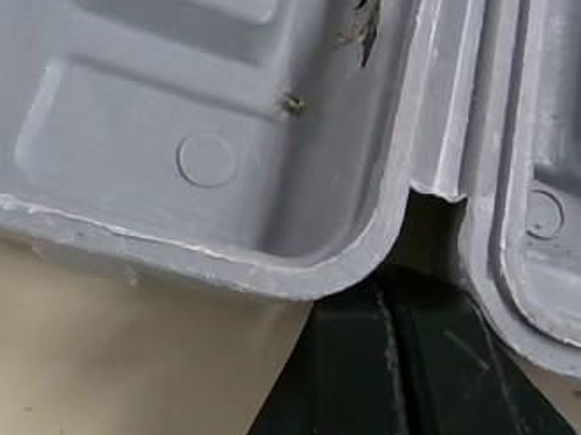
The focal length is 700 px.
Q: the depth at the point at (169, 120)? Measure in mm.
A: 100 millimetres
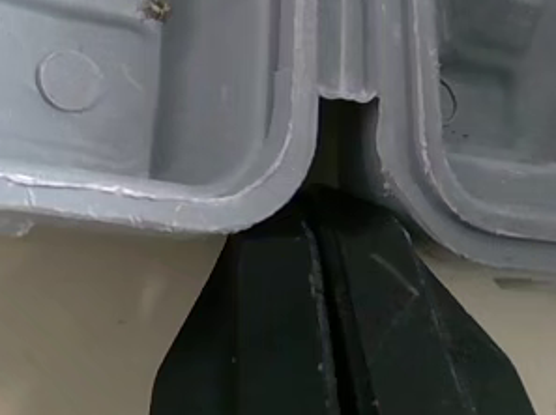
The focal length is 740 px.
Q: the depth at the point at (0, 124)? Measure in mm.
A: 82 millimetres
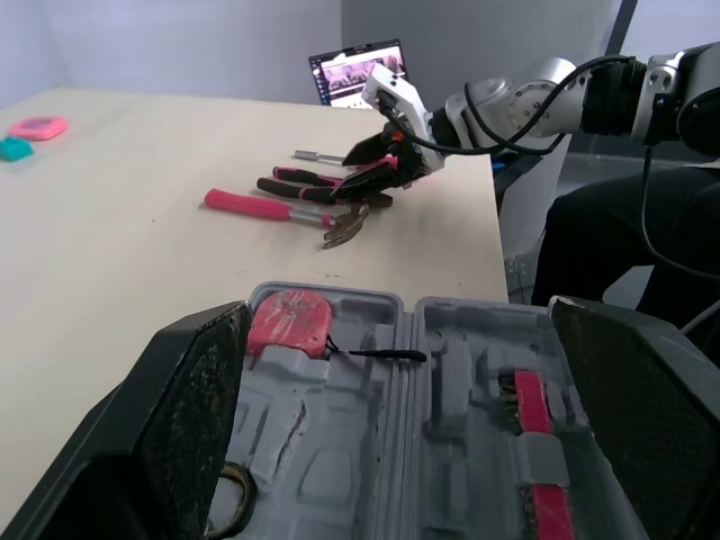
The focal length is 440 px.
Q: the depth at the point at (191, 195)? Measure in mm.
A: 480 millimetres
